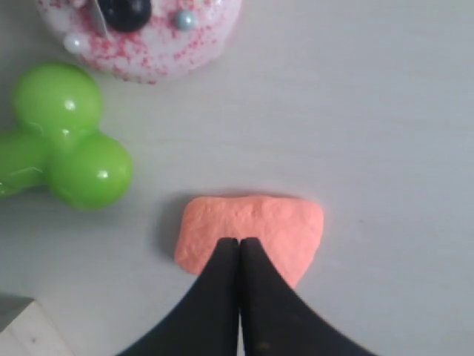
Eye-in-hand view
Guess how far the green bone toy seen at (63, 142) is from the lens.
roughly 13.3cm
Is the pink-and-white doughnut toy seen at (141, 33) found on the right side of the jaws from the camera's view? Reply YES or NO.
NO
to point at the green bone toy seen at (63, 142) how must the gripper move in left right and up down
left by 6.4cm; up by 3.4cm
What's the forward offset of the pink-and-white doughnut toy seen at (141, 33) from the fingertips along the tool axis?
roughly 1.5cm
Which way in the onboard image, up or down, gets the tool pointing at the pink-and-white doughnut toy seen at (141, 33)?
up
